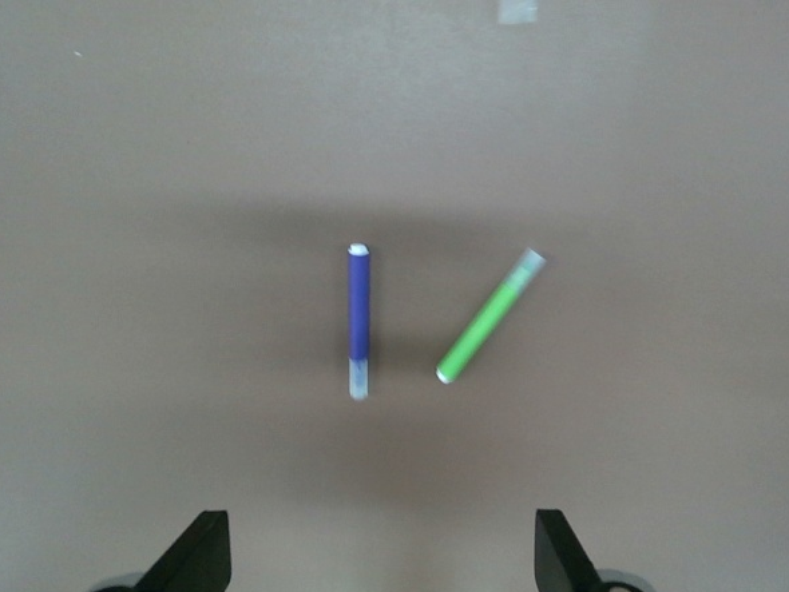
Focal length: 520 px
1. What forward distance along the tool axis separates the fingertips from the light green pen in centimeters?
~23 cm.
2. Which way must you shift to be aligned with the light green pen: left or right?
Right.
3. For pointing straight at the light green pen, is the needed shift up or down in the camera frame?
Up.
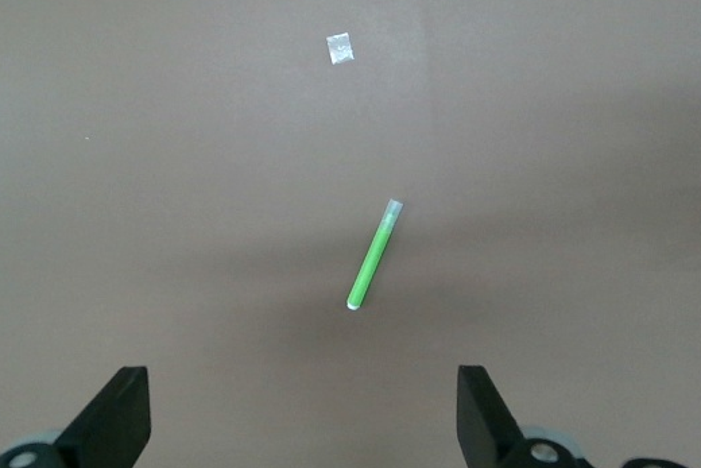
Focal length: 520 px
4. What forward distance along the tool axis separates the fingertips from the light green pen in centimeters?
~40 cm.
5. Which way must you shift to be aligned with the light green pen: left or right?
Right.
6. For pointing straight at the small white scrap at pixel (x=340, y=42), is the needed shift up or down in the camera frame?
Up.
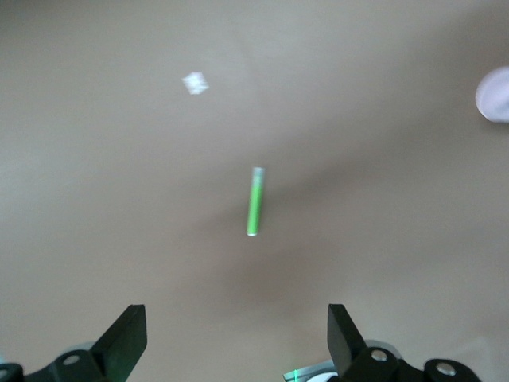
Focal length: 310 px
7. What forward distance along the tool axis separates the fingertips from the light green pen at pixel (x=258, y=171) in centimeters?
~38 cm.
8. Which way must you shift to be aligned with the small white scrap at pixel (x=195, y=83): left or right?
Left.
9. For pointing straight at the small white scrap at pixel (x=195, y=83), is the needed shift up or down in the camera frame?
Up.
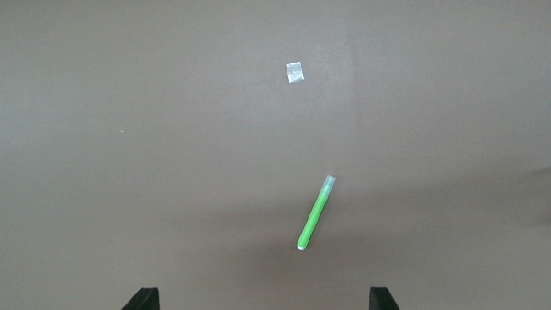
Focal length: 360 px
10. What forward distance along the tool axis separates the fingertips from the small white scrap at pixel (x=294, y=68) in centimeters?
~40 cm.
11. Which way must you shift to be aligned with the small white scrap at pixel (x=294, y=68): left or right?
Right.
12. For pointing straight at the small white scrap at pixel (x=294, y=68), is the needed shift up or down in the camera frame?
Up.
